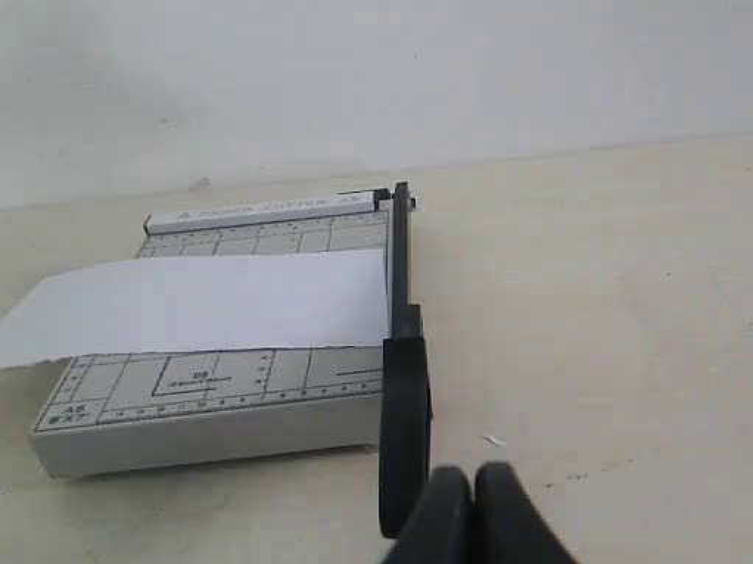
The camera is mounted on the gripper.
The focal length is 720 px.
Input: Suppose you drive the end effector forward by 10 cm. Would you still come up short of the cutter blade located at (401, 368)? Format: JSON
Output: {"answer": true}
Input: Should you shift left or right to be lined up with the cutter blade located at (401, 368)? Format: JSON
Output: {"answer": "left"}
